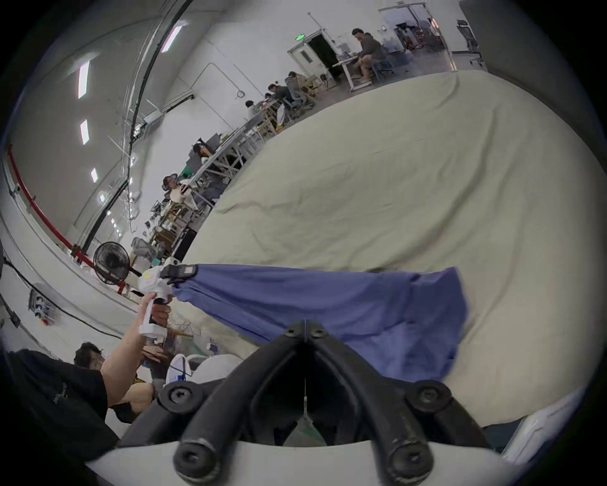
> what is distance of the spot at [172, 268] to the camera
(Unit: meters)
0.388
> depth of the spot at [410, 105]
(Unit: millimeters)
468
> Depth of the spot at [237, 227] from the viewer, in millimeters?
674
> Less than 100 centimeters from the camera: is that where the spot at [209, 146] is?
No.
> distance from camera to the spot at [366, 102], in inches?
28.3
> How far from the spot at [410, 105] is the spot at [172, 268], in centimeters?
95.5
